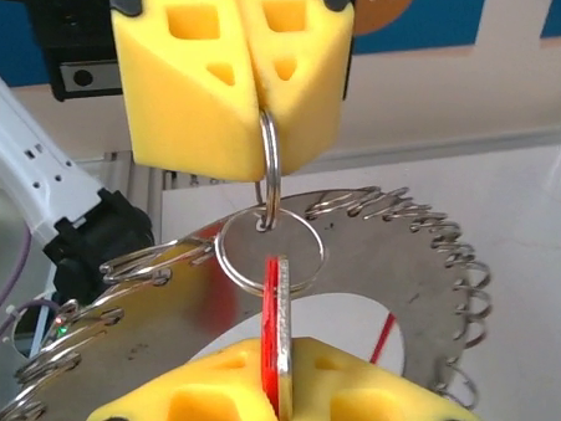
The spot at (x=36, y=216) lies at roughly 16.0 inches from the camera.
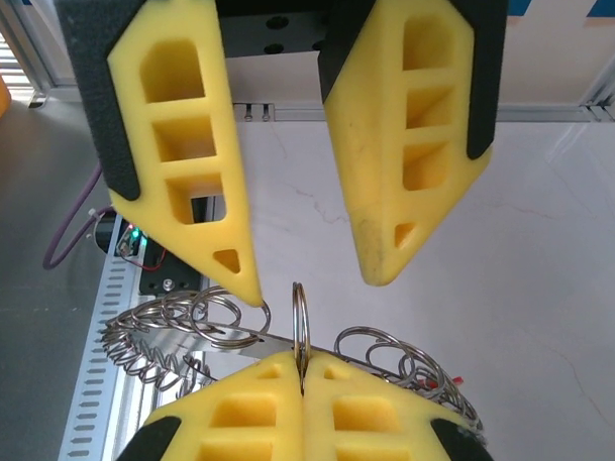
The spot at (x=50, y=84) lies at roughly 25.4 inches from the camera.
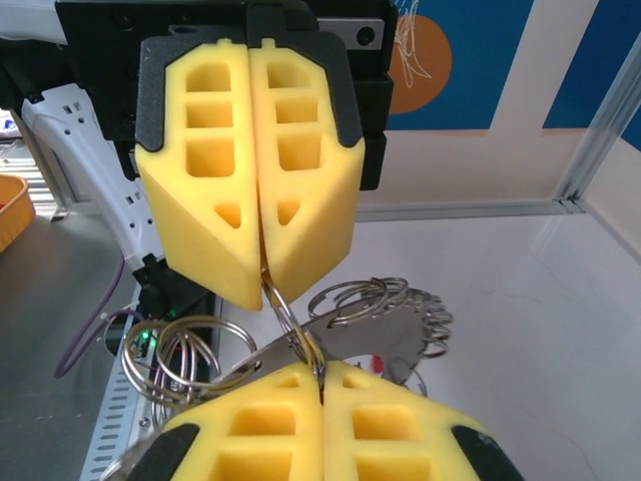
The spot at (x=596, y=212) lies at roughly 31.6 inches from the camera.
